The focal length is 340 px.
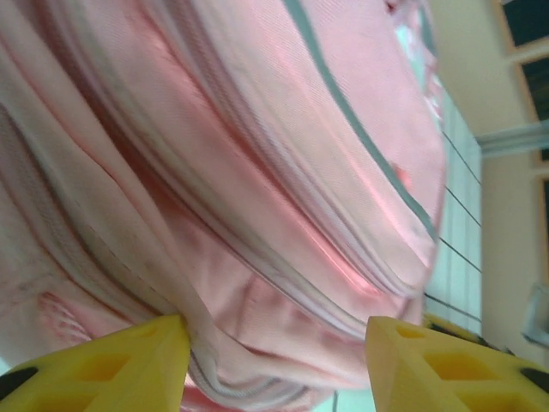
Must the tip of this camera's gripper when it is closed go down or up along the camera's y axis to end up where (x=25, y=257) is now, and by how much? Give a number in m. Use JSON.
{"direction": "up", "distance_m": 0.022}

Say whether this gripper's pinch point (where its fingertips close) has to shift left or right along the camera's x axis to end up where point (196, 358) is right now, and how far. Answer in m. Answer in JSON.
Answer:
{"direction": "left", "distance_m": 0.022}

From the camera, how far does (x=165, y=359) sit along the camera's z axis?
0.075 m

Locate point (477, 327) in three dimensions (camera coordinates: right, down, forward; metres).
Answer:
(0.401, 0.234, 0.659)

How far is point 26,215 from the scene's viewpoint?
8.4 cm

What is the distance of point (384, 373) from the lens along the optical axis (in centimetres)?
7.9

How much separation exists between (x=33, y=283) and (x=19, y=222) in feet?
0.055

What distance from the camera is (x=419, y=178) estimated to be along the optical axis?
22.7cm

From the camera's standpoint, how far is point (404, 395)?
0.222 feet

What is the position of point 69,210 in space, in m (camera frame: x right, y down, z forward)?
(-0.051, 0.001, 0.084)

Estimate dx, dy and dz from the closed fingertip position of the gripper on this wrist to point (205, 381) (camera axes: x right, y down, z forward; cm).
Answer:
(-2.1, 1.6, 0.3)

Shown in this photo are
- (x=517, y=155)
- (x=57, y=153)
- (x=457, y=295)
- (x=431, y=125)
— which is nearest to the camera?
(x=57, y=153)

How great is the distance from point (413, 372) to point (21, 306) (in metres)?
0.097

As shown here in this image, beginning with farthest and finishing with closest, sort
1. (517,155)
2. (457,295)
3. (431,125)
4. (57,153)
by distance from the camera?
(517,155)
(457,295)
(431,125)
(57,153)

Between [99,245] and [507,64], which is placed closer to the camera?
[99,245]

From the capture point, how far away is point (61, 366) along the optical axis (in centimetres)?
6.5

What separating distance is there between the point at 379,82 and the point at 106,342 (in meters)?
0.193

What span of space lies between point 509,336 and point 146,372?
82.2 centimetres

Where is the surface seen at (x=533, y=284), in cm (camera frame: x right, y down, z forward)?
(53.1, 15.6, 68.3)

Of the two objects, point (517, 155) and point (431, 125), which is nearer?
point (431, 125)

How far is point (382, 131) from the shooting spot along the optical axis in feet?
0.660

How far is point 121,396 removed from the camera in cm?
5.7

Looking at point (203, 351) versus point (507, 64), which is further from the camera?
point (507, 64)

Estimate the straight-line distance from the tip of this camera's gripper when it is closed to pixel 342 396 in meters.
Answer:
0.280

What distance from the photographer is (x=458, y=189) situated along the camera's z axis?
64.7cm

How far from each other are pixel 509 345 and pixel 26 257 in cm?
83.6

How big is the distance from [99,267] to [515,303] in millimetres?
831
